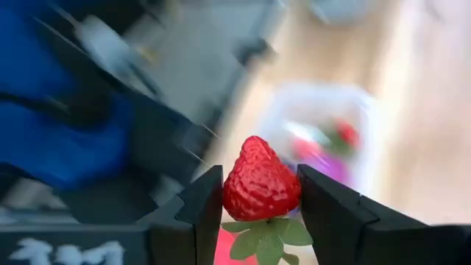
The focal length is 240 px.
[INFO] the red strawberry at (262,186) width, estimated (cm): 3.0
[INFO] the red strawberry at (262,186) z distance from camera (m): 0.093
